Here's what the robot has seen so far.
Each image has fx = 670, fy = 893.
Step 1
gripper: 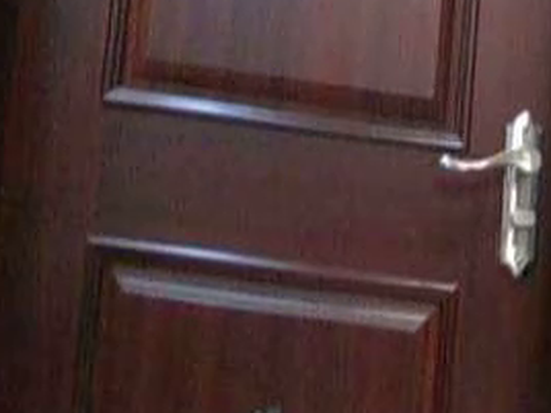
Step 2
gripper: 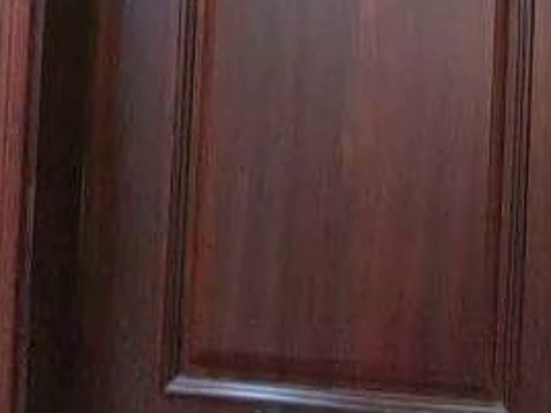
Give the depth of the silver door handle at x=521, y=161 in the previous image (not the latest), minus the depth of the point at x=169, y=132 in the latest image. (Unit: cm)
-13.1 cm
